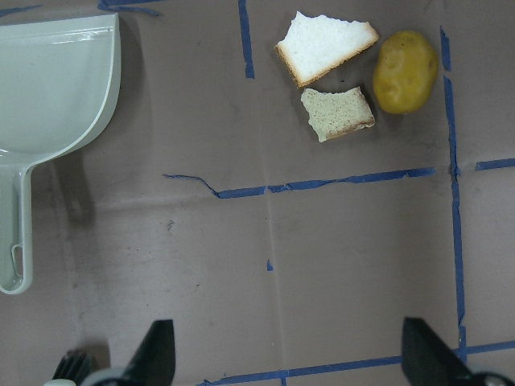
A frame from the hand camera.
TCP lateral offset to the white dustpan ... left: 24.6 cm
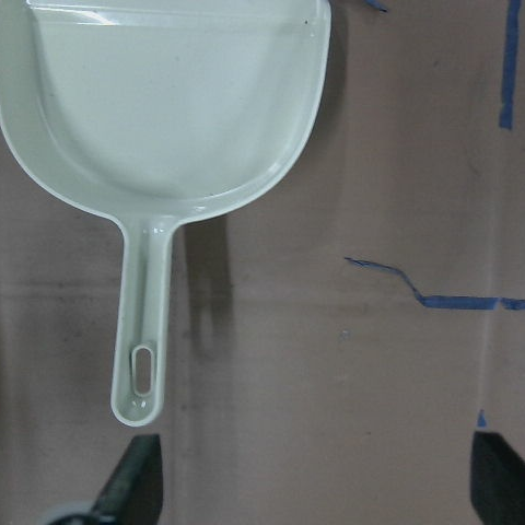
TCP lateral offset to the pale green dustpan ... left: 10.3 cm
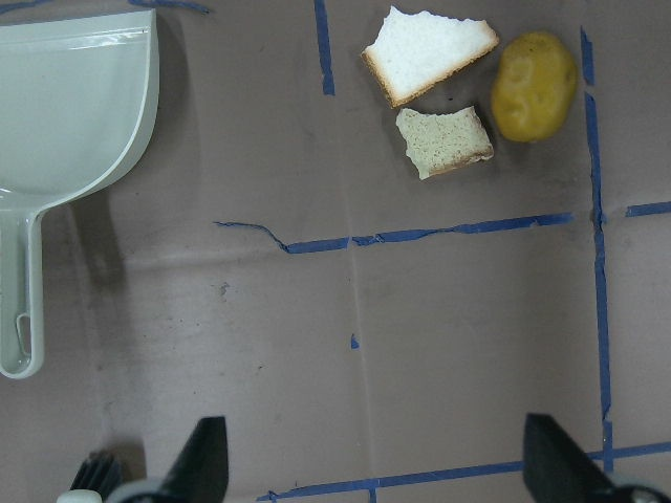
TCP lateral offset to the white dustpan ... left: 24.4 cm
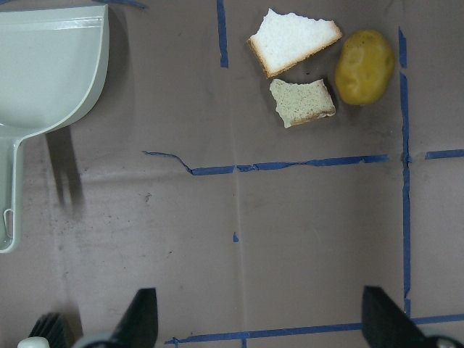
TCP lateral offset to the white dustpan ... left: 24.7 cm
